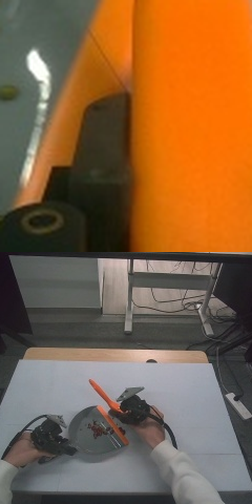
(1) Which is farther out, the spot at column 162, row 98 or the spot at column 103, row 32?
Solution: The spot at column 103, row 32
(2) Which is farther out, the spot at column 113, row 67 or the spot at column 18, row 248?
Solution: The spot at column 113, row 67
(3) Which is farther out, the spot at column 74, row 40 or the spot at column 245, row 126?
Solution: The spot at column 74, row 40
